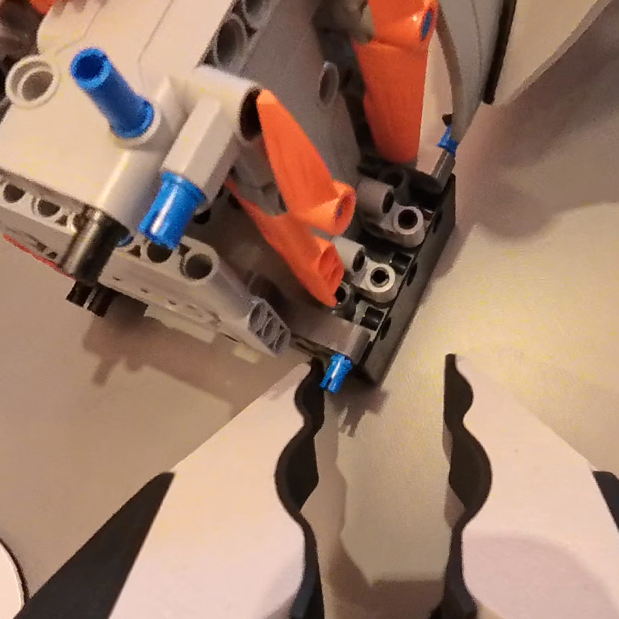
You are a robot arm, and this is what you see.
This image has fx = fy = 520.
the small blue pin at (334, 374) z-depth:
12 centimeters
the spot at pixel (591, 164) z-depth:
16 centimeters
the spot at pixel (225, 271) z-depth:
9 centimeters
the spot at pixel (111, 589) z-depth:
7 centimeters
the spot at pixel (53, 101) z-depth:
8 centimeters
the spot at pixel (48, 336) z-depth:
19 centimeters
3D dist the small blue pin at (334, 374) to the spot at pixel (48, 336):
11 centimeters
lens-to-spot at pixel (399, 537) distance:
14 centimeters
